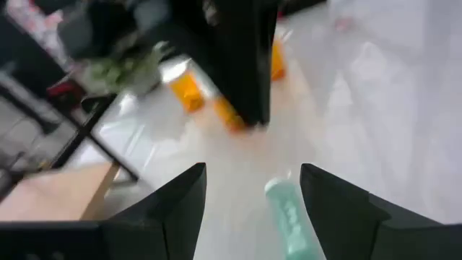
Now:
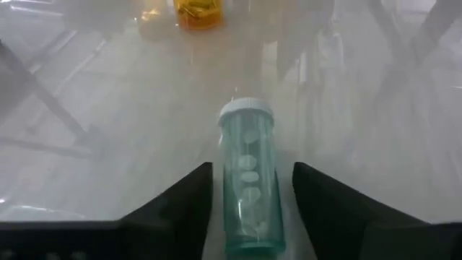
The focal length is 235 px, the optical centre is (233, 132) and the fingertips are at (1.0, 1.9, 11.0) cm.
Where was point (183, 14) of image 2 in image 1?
[228, 124]
